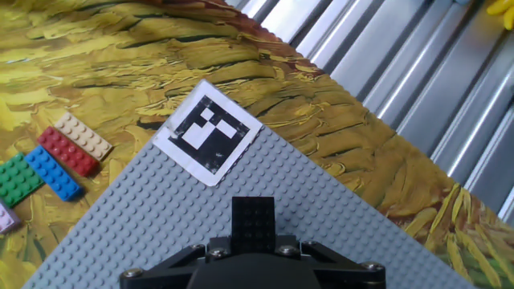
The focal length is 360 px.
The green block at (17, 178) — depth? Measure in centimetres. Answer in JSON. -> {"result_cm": 28.7}
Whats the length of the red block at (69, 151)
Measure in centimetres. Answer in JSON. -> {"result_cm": 5.1}
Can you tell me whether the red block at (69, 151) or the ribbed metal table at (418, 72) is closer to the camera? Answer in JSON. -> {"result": "red block"}
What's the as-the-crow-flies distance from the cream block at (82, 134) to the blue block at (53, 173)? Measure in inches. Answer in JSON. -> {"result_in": 1.5}
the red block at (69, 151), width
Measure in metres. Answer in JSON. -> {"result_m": 0.016}
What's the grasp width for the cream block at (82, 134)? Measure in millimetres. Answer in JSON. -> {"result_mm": 17}
